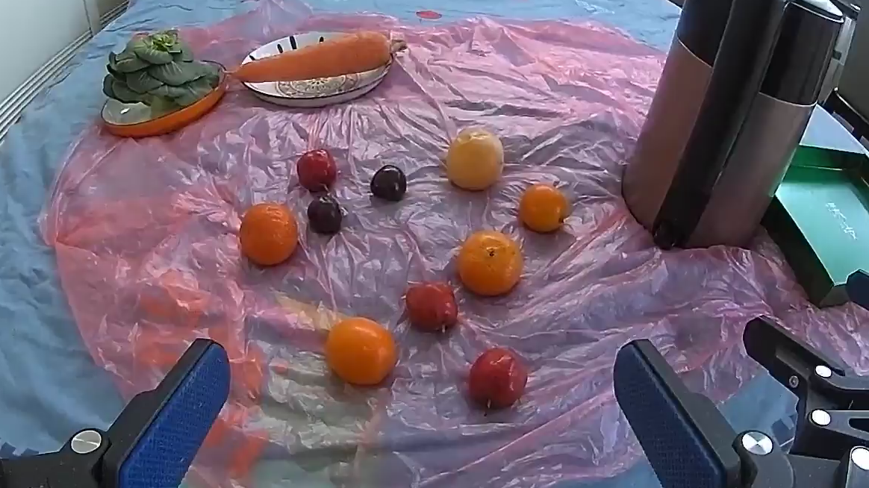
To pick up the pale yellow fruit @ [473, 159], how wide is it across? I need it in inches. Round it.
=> Roughly 2 inches.
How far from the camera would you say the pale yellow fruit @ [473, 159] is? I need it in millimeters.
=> 371 millimeters.
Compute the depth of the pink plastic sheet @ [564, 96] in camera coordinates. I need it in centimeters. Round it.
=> Looks like 48 centimeters.
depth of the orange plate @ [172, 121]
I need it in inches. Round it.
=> 18 inches, roughly.
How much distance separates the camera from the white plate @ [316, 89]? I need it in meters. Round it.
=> Estimated at 0.50 meters.
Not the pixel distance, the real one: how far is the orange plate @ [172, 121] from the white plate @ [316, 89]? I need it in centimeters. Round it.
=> Roughly 17 centimeters in a straight line.
